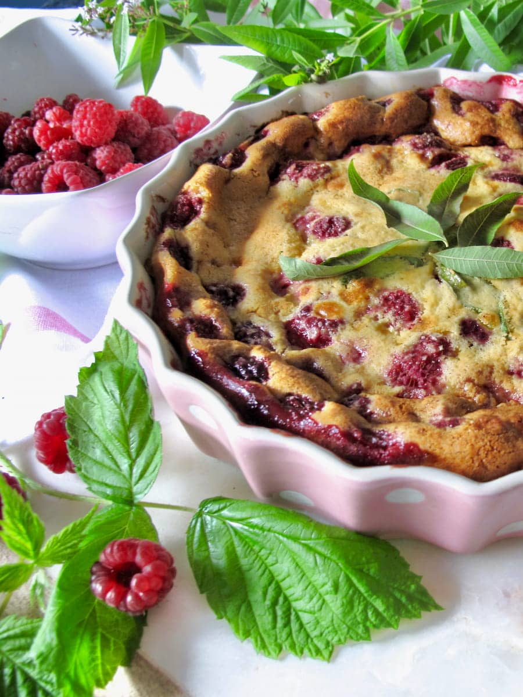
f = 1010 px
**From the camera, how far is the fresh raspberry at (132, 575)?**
255 mm

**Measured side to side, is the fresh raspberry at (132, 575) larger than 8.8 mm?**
yes

